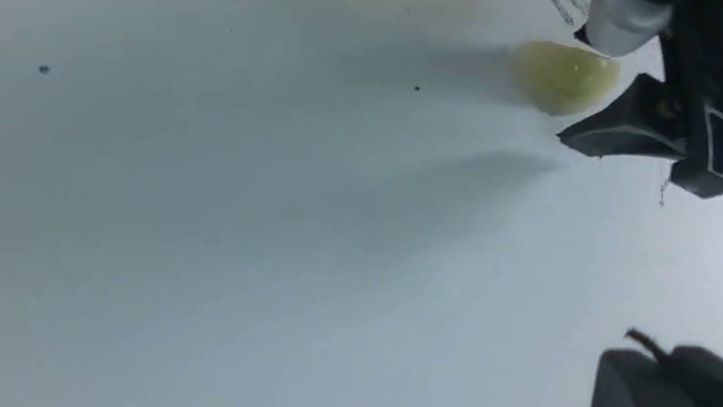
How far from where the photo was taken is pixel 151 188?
39.9cm

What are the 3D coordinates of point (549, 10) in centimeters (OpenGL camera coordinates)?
(10.1, 10.4, -49.1)

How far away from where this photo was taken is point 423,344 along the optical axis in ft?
1.35

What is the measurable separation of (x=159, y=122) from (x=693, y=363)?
1.085 feet

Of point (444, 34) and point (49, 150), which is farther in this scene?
point (444, 34)

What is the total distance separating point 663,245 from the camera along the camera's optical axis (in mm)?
467

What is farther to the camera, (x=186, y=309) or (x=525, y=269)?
(x=525, y=269)

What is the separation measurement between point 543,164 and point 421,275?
0.09 meters

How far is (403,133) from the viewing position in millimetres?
444

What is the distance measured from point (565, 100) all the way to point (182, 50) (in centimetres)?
19.6

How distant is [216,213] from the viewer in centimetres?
40.4

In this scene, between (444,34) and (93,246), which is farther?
(444,34)

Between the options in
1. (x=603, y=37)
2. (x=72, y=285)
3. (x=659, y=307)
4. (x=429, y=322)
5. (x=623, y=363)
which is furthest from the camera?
(x=659, y=307)

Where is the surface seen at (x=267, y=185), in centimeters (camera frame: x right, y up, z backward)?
(-4.4, 0.9, -41.5)

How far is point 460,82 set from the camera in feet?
1.52

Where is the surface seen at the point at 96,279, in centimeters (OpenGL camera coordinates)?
(-11.4, -3.3, -38.0)

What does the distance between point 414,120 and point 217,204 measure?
4.32 inches

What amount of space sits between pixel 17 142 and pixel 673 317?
1.060 ft

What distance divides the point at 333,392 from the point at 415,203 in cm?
9.9

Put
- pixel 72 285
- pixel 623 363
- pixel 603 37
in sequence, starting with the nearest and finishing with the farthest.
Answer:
pixel 623 363, pixel 603 37, pixel 72 285

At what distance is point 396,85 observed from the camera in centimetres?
45.1

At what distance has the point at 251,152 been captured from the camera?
0.42m

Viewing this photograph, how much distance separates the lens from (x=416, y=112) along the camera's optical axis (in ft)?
1.48
